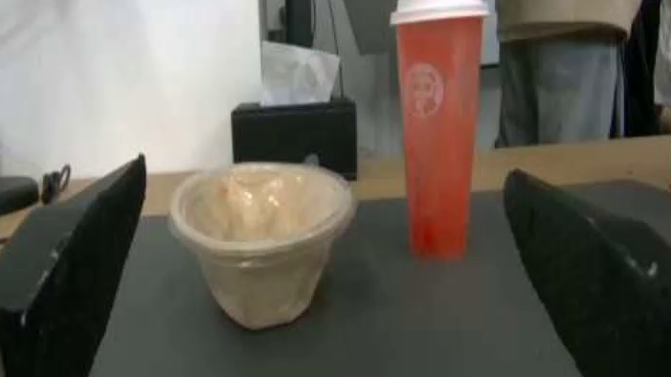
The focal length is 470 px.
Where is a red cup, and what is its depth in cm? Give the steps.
Location: (438, 127)
Endpoints: (399, 90), (477, 97)
Size in the image = √((477 − 399)² + (97 − 90)²) = 78 px
True size ≈ 7.0 cm
Depth = focal length × true size / size in the image = 470 × 7.0 / 78 = 42.2 cm
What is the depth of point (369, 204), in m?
0.62
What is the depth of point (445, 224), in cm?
43.8
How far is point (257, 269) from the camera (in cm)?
31.6
